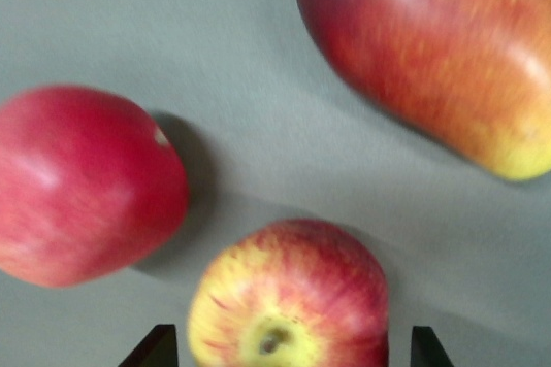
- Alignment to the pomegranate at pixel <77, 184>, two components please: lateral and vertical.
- 7.0cm left, 6.9cm up
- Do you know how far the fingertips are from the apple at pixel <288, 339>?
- 4.0cm
